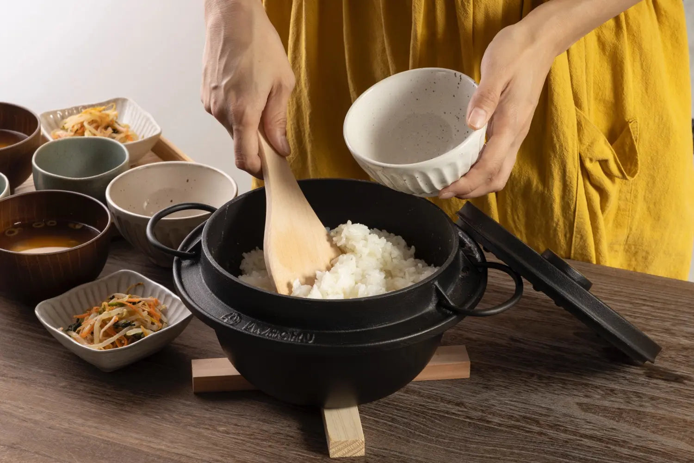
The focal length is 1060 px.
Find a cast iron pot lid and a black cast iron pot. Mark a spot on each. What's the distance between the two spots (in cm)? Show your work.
Cast iron pot lid: pixel (559, 284), depth: about 82.5 cm
Black cast iron pot: pixel (330, 326), depth: about 76.5 cm
Difference in the image plane: about 17.8 cm
Depth difference = 82.5 - 76.5 = 6.0 cm
Total distance = sqrt(difference in the image plane^2 + depth difference^2) = sqrt(17.8^2 + 6.0^2) = 18.8 cm
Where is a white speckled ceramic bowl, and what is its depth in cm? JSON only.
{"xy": [98, 293], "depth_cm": 93.9}
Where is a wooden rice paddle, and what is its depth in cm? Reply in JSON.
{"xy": [290, 226], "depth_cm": 86.7}
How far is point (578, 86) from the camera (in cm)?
98.4
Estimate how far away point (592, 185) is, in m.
1.022
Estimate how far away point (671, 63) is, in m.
1.046
